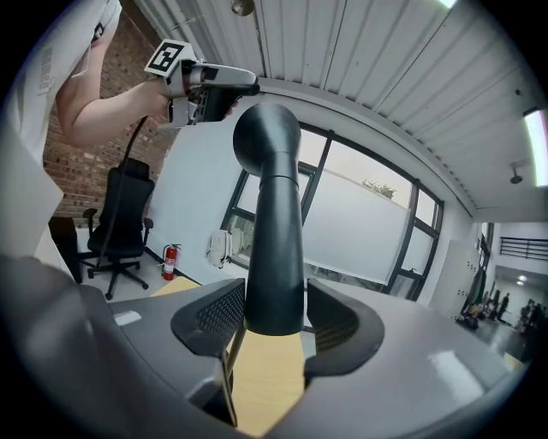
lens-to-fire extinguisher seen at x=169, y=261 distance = 121 cm.
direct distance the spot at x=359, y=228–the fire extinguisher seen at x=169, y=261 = 242 cm.
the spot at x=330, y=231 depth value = 159 cm.
